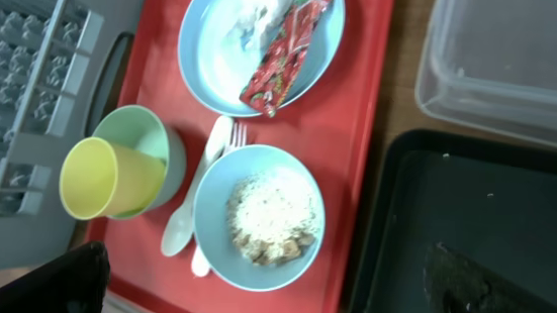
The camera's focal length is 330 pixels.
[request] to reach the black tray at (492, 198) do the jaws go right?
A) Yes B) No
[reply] A
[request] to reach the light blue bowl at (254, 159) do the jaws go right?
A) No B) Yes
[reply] A
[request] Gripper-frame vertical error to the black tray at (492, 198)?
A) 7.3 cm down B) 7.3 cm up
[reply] A
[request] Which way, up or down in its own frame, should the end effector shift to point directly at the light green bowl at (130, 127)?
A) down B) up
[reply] A
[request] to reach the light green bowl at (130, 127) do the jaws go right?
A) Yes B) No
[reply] B
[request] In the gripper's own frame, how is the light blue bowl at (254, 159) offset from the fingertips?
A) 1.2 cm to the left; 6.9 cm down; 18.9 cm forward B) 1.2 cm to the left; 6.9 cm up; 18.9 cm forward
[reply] A
